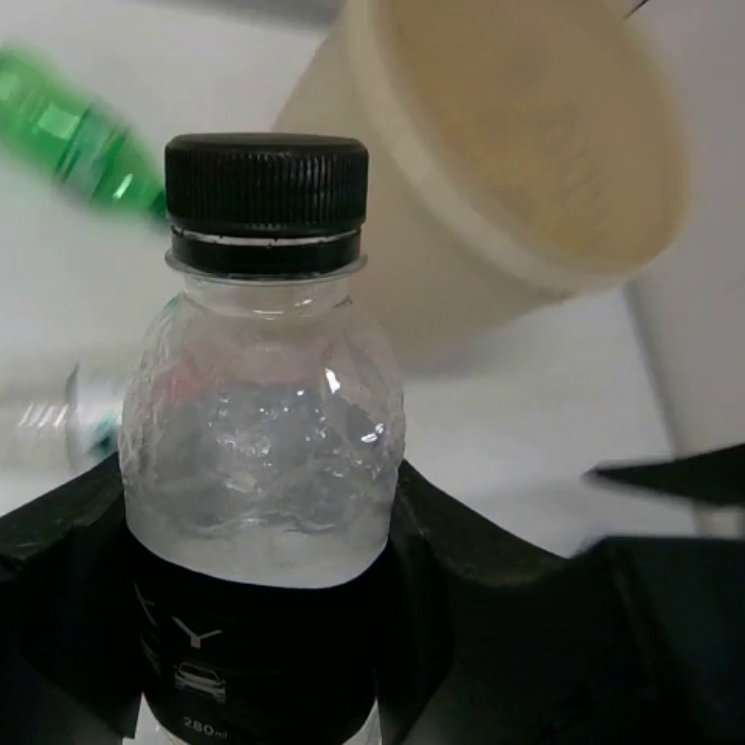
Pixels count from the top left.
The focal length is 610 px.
Question: How far am I from the green bottle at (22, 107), measured at the fingertips? [centimeters]
Answer: 36.9 centimeters

